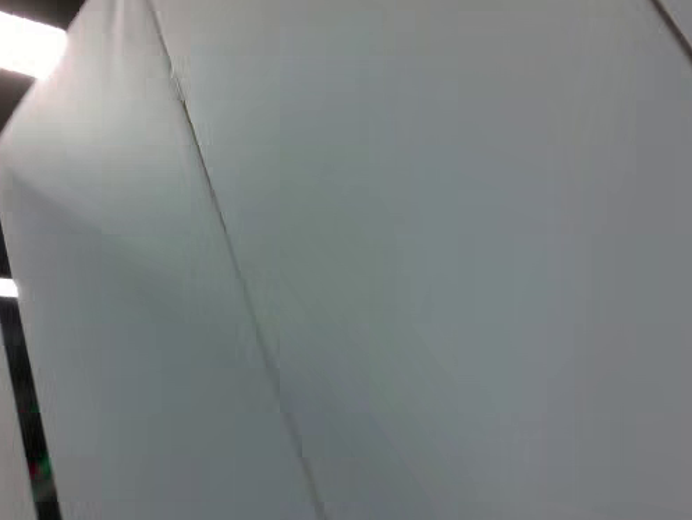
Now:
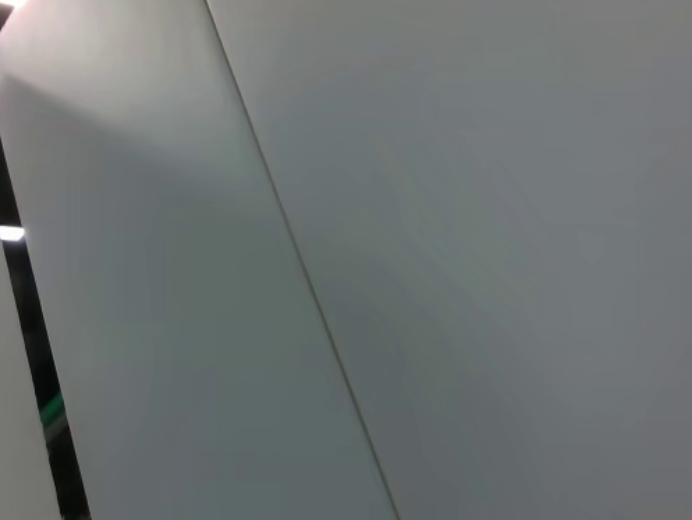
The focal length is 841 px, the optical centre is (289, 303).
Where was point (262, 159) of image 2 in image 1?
[236, 271]
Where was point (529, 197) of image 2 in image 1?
[459, 335]
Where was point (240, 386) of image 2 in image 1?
[209, 476]
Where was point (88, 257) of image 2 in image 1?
[77, 340]
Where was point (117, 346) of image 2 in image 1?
[100, 426]
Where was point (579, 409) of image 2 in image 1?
out of view
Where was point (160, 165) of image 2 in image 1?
[146, 264]
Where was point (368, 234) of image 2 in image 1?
[324, 351]
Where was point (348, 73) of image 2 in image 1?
[312, 206]
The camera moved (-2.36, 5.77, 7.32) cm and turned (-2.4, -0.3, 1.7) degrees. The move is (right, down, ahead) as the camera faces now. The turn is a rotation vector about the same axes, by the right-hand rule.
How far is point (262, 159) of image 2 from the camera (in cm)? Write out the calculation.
Match in image 1: (236, 271)
Lens distortion: small
Without the rotation = (236, 271) rotated by (2.4, 0.3, -1.7) degrees = (239, 237)
Shift in y = 237 - 159 = 78 px
Pixels from centre = 237 - 303 = -66 px
Depth = (focal length * move down - pixels from centre * move ahead) / shift = (841 * 5.77 - (-66) * 7.32) / 78 = (4852.57 - (-483.12)) / 78 = 5335.69 / 78 = 68.4 cm
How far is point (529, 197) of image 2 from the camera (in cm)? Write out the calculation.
Match in image 1: (459, 335)
Lens distortion: small
Without the rotation = (459, 335) rotated by (2.4, 0.3, -1.7) degrees = (464, 295)
Shift in y = 295 - 197 = 98 px
Pixels from centre = 295 - 303 = -8 px
Depth = (focal length * move down - pixels from centre * move ahead) / shift = (841 * 5.77 - (-8) * 7.32) / 98 = (4852.57 - (-58.56)) / 98 = 4911.13 / 98 = 50.1 cm
